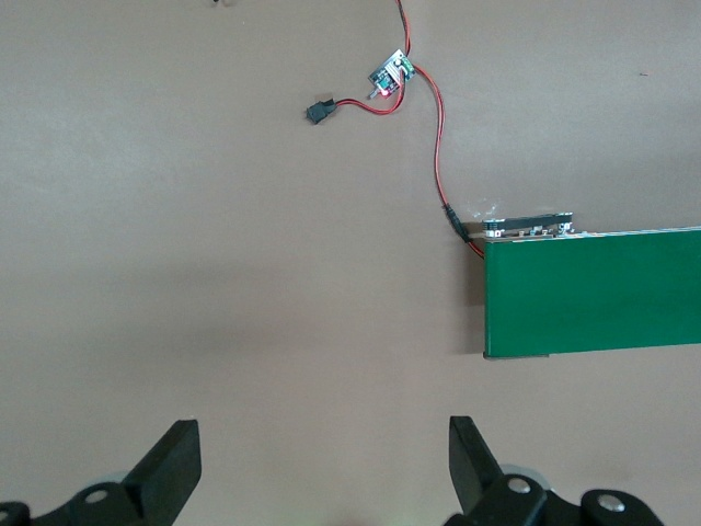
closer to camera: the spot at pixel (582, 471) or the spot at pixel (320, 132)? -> The spot at pixel (320, 132)
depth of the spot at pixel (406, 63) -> 0.528 m
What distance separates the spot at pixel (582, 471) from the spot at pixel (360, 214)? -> 0.528 m
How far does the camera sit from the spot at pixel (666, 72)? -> 0.542 m
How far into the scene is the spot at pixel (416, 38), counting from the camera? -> 0.530 m
